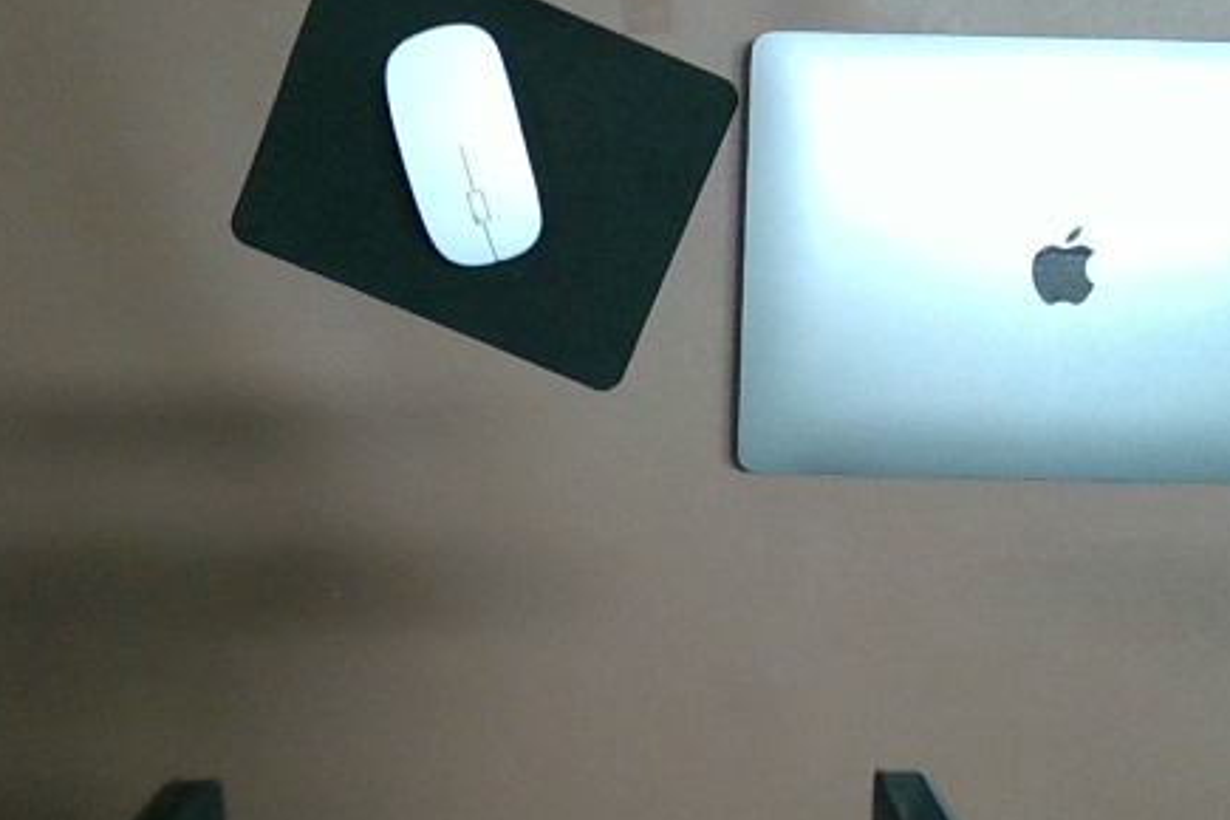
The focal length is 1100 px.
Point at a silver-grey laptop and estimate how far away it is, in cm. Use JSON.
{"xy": [1041, 258], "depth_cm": 52.1}
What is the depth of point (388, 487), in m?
0.555
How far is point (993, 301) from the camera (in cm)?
52.5
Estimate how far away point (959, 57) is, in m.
0.508
